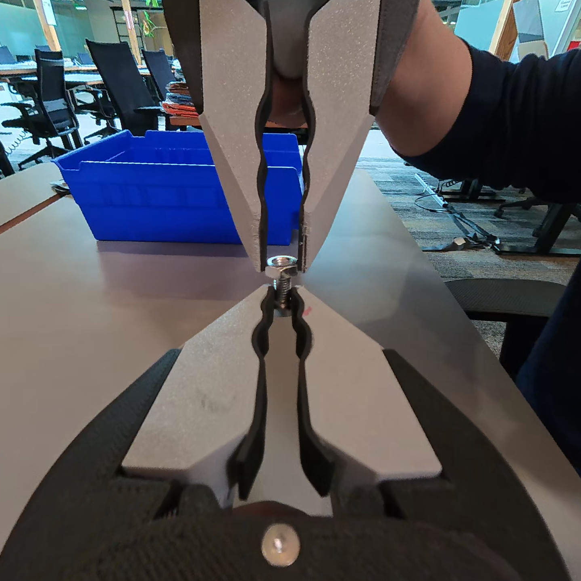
[request] the dark sleeve at [546, 119] further than 0.2 m from cam
[reply] yes
[request] For this image, is the camera closer to the grey table at [23, 329] or not, when compared with the small silver bolt at [281, 288]?
[reply] no
[request] If I'm looking through this camera, how far away is the blue plastic bin at [165, 190]?
[reply] 0.395 m
[request] how far away is point [156, 173] from the camera in this shot
[reply] 0.382 m
[request] Give me the depth of point [391, 363].
[reply] 0.089 m
